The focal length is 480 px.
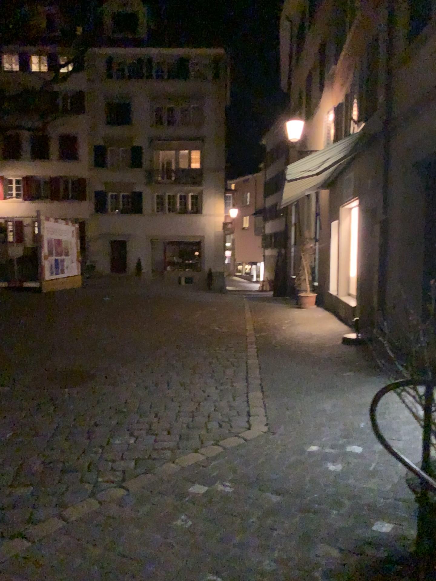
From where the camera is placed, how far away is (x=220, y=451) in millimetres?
3389

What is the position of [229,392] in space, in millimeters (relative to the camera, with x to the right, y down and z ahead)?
(121, 1067, 4715)

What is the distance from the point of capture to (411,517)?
247 cm

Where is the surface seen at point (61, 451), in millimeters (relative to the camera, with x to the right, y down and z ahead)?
(-1116, 1201, 3439)

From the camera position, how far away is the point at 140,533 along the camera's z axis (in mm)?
2441

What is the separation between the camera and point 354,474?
297cm

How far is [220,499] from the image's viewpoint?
275 centimetres

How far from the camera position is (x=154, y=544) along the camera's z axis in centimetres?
235

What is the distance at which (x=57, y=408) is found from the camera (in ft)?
14.0

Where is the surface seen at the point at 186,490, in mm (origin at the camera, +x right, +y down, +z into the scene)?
(-184, 1228, 2857)

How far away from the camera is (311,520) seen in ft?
8.27

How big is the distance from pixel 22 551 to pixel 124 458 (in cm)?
102

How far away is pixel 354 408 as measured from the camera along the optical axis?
4133mm

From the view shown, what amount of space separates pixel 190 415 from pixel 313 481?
1.45 metres
